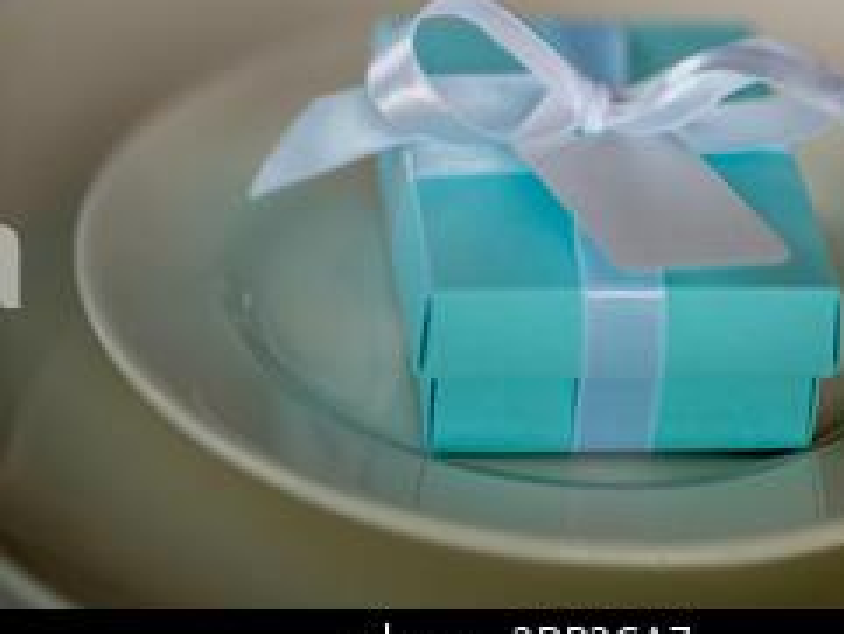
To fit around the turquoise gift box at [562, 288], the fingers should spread eight centimetres.
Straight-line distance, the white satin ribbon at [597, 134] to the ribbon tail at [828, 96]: four centimetres.
